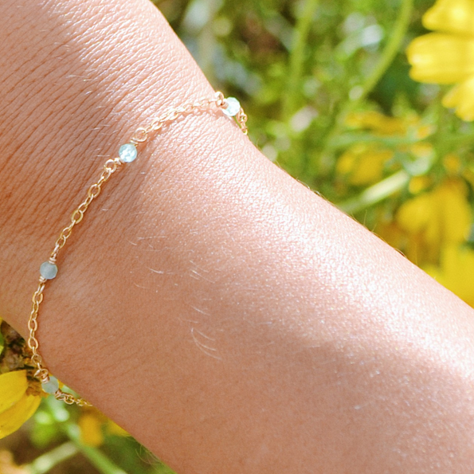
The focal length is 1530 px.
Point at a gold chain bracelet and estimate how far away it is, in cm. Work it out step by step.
Position in the image: (94, 192)
Edge pixels: (28, 358), (217, 91)
Size in the image = √((217 − 28)² + (358 − 91)²) = 327 px
Actual size ≈ 5.5 cm
Distance = focal length × actual size ÷ size in the image = 1530 × 5.5 ÷ 327 = 25.7 cm
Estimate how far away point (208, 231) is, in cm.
25.2
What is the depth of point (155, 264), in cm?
25.3
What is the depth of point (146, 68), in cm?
26.4
